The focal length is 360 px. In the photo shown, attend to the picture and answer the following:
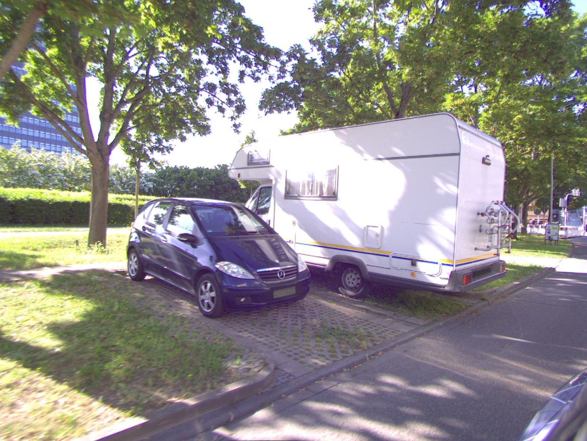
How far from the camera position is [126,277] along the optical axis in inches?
270

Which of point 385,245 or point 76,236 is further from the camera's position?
point 76,236

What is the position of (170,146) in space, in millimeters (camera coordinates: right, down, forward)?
(-6517, -3761, 18893)

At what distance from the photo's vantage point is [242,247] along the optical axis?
5203 millimetres

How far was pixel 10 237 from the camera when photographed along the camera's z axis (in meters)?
11.1

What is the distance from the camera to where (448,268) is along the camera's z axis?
5366 mm

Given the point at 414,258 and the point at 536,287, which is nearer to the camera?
the point at 414,258

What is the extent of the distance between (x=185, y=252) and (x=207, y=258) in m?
0.61

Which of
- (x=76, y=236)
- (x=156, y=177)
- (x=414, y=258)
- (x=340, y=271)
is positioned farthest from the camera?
(x=156, y=177)

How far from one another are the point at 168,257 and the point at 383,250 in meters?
3.50

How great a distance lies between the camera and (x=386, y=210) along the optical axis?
19.7 feet

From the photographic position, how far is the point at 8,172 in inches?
1242

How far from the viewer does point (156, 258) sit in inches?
243

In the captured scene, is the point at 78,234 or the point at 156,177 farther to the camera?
the point at 156,177

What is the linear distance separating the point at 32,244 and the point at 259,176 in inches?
320

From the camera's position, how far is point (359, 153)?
6.34m

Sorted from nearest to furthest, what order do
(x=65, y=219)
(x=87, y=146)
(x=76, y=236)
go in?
1. (x=87, y=146)
2. (x=76, y=236)
3. (x=65, y=219)

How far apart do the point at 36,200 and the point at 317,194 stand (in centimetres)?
1740

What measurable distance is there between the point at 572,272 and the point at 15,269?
1425cm

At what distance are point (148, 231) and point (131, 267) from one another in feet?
3.57

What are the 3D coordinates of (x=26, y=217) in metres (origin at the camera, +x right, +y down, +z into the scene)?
(-13.42, -0.16, 17.48)

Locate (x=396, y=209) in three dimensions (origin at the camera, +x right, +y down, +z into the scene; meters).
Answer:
(1.62, -0.17, 5.90)

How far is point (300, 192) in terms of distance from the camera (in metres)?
7.38
